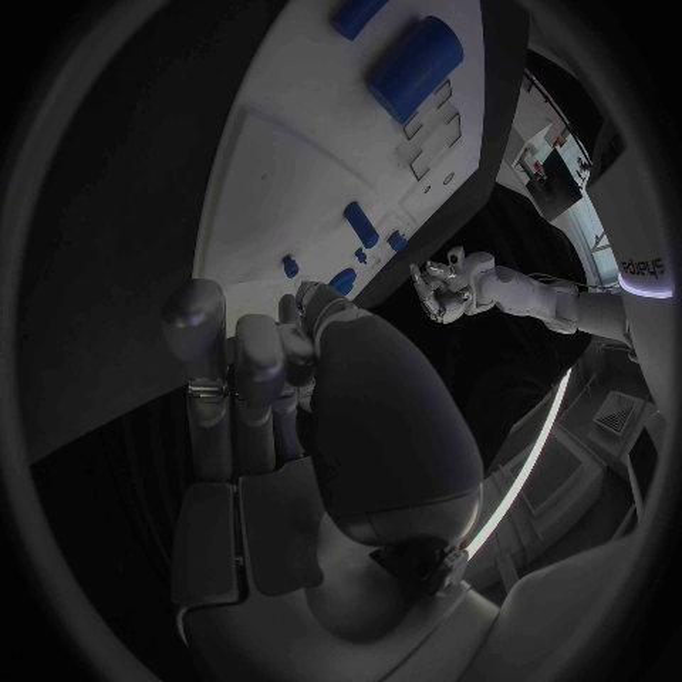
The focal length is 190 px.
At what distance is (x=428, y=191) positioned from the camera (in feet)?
0.736

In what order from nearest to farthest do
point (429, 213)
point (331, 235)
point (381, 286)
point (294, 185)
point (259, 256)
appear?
point (294, 185) < point (259, 256) < point (331, 235) < point (429, 213) < point (381, 286)

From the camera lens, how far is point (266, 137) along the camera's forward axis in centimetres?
7.2

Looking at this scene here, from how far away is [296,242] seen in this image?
153 mm

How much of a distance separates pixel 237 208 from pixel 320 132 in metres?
0.065

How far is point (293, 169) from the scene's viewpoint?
0.319 ft

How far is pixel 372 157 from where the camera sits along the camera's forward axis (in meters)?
0.135

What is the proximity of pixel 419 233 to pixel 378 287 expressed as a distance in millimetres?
193

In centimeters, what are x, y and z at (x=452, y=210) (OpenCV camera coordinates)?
(28.2, -24.9, 36.7)

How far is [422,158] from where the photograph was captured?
0.458 feet

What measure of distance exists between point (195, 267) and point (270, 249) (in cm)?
6.2

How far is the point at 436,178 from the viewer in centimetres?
20.4

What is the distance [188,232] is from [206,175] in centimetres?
3.5

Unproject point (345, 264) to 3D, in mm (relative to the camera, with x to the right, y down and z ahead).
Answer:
(15, -90, 278)

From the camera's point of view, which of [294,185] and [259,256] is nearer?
[294,185]

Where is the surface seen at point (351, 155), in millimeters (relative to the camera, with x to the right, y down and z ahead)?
(13, -116, 123)

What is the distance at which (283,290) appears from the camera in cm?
22.2

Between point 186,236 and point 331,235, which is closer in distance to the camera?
point 186,236

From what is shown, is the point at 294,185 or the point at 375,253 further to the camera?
the point at 375,253

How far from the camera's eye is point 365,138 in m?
0.115

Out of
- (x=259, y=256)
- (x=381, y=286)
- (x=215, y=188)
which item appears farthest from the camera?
(x=381, y=286)

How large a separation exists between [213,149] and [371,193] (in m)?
0.137

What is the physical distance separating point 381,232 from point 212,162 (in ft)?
0.751
